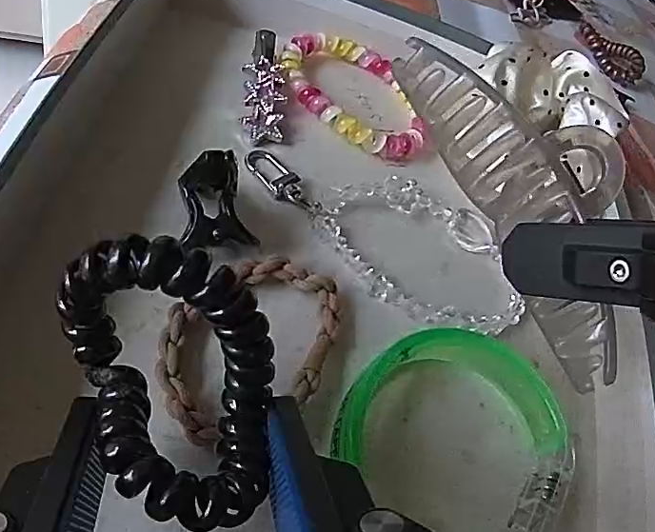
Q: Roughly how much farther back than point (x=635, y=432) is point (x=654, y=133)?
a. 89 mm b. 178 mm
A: b.
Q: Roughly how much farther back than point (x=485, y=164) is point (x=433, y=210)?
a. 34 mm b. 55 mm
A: b.
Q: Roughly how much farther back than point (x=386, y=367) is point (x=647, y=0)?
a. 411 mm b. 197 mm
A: a.
